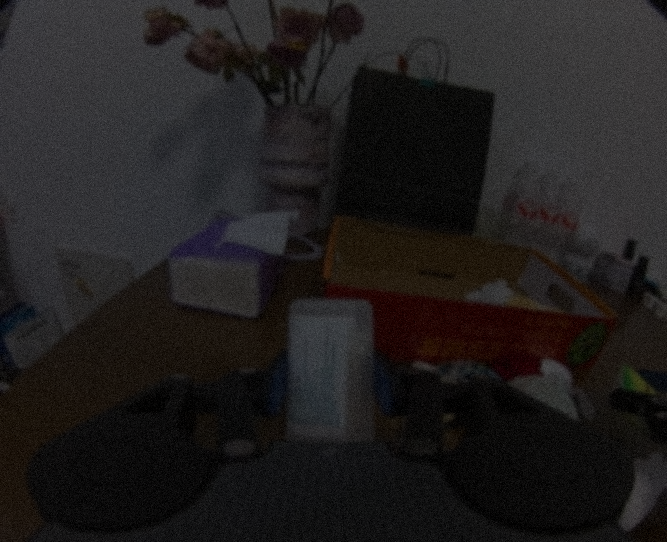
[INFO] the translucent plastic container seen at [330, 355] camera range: 128 mm.
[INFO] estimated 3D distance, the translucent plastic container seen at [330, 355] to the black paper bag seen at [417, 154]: 469 mm.
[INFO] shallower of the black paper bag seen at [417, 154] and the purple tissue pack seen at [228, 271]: The purple tissue pack.
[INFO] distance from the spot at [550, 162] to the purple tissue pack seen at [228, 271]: 706 mm.
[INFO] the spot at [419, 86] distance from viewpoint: 458 mm.
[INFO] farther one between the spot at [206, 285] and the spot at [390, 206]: The spot at [390, 206].
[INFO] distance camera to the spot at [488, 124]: 444 mm.
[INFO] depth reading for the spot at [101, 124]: 623 mm.
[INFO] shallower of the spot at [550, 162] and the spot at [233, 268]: The spot at [233, 268].
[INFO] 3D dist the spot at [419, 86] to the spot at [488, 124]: 139 mm.
